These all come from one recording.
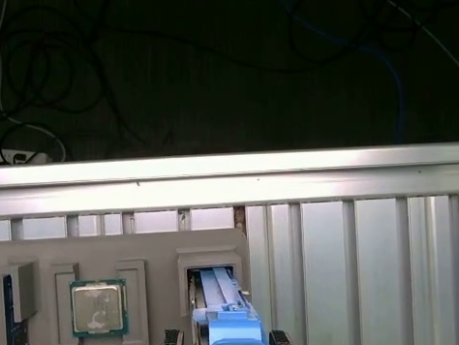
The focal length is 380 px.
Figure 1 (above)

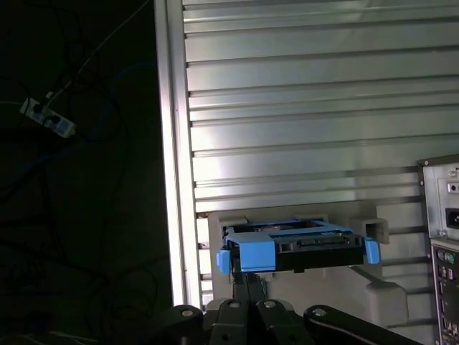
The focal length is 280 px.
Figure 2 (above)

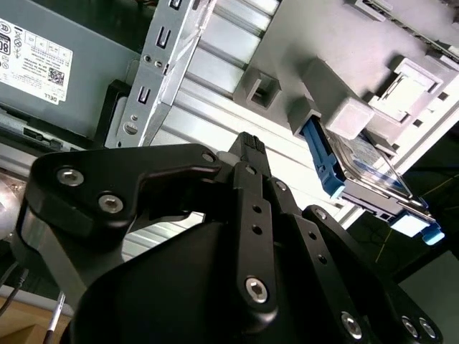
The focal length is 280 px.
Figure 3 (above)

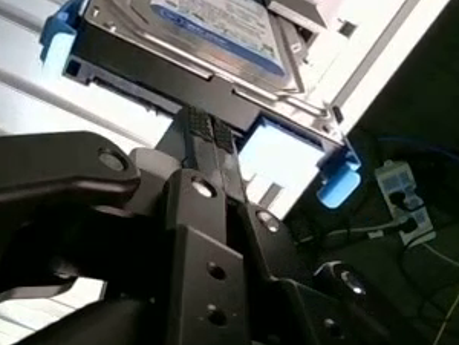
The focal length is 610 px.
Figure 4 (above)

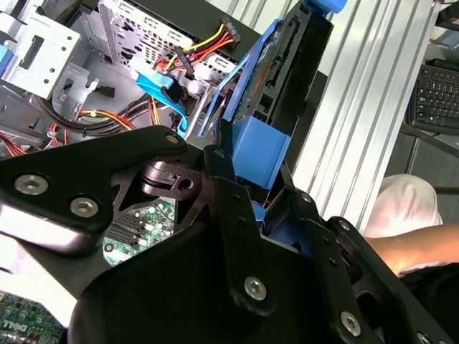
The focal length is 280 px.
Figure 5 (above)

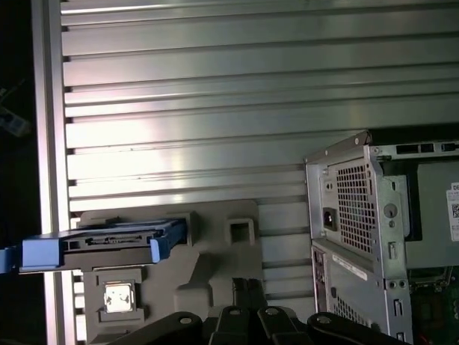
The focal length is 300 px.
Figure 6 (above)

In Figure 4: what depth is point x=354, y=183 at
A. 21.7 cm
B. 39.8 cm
A

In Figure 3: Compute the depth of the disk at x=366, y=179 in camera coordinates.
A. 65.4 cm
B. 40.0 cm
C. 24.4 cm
C

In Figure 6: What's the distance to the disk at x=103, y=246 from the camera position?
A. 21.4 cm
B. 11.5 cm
A

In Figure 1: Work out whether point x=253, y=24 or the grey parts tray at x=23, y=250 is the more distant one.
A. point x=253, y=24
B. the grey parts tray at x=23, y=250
A

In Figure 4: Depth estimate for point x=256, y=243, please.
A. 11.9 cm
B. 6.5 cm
A

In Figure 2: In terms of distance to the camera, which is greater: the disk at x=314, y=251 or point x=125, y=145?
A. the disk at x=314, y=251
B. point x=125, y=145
B

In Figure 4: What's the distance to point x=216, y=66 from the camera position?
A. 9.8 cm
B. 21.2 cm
B

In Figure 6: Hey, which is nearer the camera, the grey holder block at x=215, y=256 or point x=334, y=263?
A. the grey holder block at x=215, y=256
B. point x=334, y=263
B

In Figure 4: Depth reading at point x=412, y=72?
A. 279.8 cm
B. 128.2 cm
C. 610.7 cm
B

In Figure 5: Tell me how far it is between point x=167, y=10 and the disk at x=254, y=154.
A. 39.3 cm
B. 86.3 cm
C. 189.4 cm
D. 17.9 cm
D

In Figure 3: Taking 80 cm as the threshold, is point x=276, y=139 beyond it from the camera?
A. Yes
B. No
B

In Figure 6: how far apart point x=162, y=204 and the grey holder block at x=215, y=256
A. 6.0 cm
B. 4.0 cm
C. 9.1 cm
C

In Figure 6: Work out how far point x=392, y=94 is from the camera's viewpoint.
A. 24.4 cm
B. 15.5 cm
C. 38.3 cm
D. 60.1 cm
C

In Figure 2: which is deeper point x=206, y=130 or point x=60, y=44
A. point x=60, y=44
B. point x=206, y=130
A

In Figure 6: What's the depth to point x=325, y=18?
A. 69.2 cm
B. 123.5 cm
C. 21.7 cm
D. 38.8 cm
D

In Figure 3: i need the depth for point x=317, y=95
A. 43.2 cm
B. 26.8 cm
B

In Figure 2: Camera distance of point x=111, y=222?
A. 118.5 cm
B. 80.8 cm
A

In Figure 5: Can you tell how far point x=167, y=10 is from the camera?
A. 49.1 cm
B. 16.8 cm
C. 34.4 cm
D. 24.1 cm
D

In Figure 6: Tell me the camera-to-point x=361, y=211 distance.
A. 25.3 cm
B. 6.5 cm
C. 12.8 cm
A

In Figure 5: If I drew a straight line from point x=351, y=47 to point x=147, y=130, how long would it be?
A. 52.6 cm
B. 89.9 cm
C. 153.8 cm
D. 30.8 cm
A

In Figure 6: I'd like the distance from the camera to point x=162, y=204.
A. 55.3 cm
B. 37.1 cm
B

